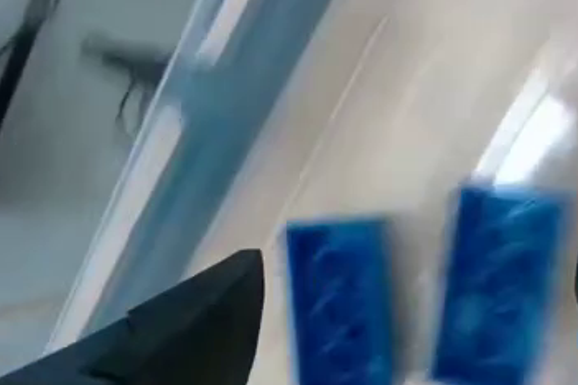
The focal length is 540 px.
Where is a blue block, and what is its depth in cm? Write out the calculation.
Pixel: (338, 250)
Opposite edges: (292, 320), (391, 313)
Apparent size = √((391 - 292)² + (320 - 313)²) = 99 px
Actual size ≈ 3.3 cm
Depth = focal length × actual size / apparent size = 540 × 3.3 / 99 = 18.0 cm
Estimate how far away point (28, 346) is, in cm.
26.5
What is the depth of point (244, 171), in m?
0.221
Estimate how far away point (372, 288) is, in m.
0.175
